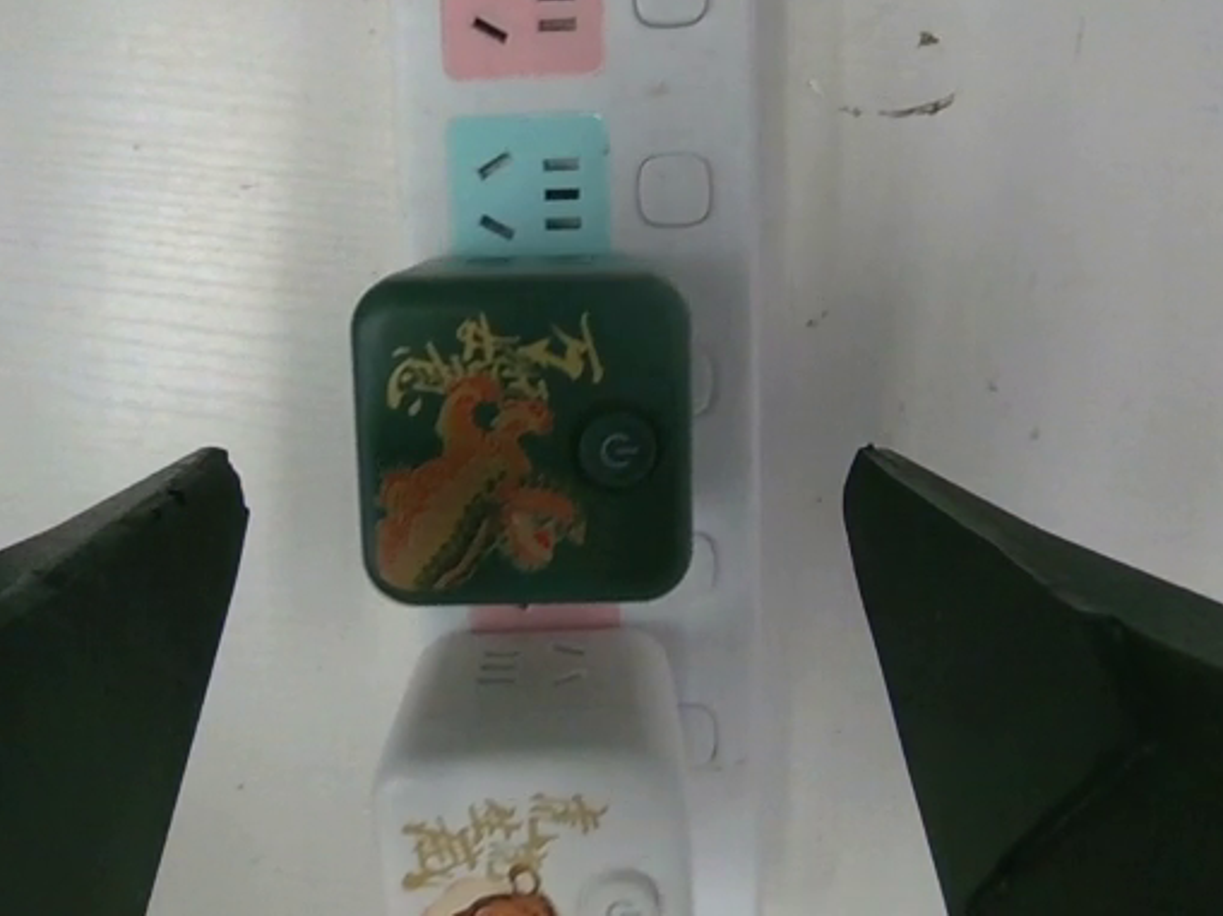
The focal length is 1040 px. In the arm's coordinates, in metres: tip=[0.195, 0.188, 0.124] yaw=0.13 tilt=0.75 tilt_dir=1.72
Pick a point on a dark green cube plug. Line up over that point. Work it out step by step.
Dark green cube plug: at (520, 352)
Where the gripper would land: (550, 442)
Gap right in the image ≈ -0.005 m
Gap up in the image ≈ 0.015 m
Image right, in the arm's axes = (cos(yaw), sin(yaw)) = (cos(0.13), sin(0.13)) = (0.992, 0.130)
Image up, in the arm's axes = (-sin(yaw), cos(yaw)) = (-0.130, 0.992)
Move = gap right · image right + gap up · image up = -0.005 · (0.992, 0.130) + 0.015 · (-0.130, 0.992) = (-0.007, 0.014) m
New position = tip + move = (0.195, 0.188) + (-0.007, 0.014) = (0.188, 0.202) m
Length of the move = √((-0.007)² + 0.014²) = 0.016 m
Already lined up (within 0.02 m)? 0.016 < 0.02, so yes
